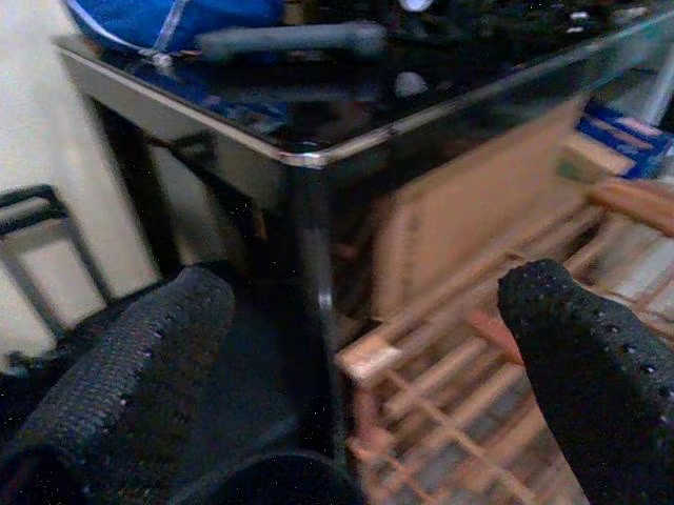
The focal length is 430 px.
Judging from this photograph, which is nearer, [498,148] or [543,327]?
[543,327]

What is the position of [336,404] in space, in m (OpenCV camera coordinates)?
(-0.001, 0.181, 0.481)

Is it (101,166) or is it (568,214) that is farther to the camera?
(101,166)

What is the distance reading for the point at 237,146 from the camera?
34.3cm

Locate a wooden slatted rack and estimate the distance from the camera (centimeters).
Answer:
[421,401], 38.8 centimeters

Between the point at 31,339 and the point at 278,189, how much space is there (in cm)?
91.1

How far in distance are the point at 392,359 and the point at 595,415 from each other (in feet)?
1.193

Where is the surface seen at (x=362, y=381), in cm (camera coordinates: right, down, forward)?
(2.5, 13.2, 41.2)

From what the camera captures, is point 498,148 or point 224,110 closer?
point 224,110

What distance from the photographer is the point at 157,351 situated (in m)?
0.068

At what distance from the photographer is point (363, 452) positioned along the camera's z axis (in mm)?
525

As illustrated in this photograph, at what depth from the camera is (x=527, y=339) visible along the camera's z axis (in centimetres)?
9.2

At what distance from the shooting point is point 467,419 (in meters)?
0.368

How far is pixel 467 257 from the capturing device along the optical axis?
1.941ft

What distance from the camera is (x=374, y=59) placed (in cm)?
43.7

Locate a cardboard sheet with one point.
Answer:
[474, 200]

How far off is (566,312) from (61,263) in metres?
1.045

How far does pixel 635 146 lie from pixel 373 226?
2.019 feet

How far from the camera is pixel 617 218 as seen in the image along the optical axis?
23.13 inches
